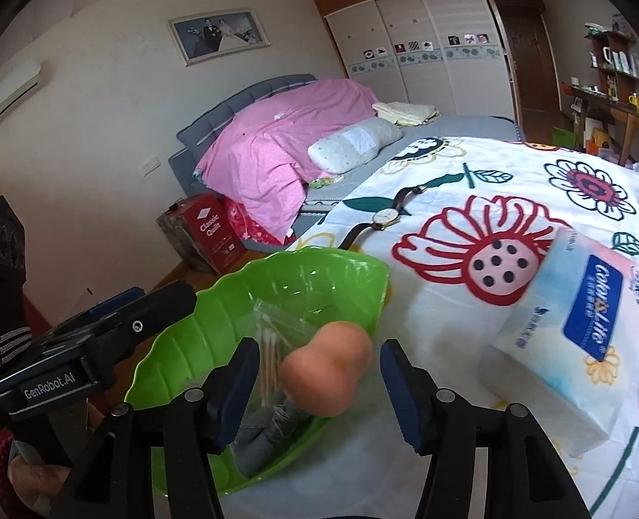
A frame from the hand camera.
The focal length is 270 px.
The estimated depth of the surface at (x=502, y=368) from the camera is 4 inches.
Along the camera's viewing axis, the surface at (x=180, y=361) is 8 inches out.
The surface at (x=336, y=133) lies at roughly 56 inches from the camera.
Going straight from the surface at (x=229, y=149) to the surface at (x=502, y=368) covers 63 inches.
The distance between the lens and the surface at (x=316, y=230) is 13 inches.
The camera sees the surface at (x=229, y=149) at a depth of 56 inches.
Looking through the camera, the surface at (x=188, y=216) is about 60 inches away.
